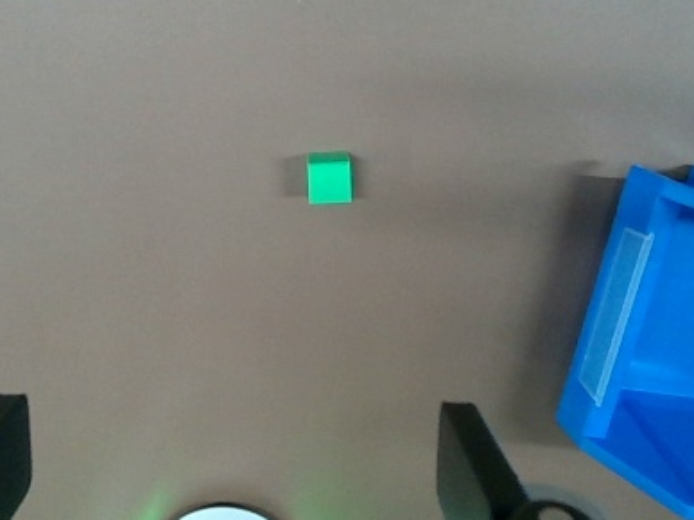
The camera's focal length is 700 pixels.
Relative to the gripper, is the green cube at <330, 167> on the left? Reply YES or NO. NO
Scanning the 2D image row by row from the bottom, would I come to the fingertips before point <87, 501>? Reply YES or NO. NO
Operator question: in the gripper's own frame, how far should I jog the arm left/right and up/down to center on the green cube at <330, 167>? 5.3 centimeters right, 3.9 centimeters up
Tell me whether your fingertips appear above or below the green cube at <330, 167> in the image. below
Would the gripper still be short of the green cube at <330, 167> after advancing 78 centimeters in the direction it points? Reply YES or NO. NO
